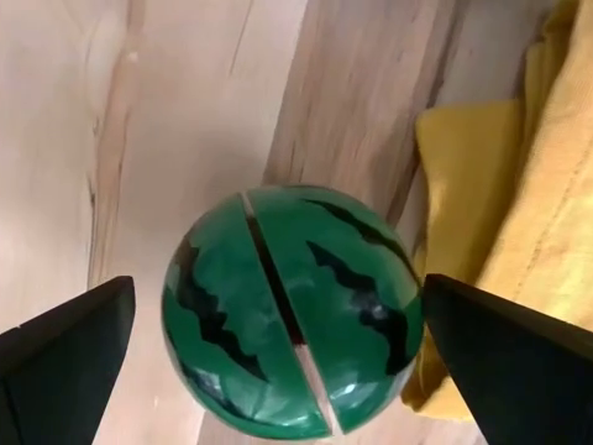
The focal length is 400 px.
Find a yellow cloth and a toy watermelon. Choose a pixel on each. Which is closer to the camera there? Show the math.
Yellow cloth: pixel (535, 186), depth ≈ 10.3 cm
Toy watermelon: pixel (294, 308), depth ≈ 7.5 cm
Compare the depths: 7.5 < 10.3
Answer: toy watermelon
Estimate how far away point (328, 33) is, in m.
0.107
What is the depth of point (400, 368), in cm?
8.1
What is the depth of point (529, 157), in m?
0.102
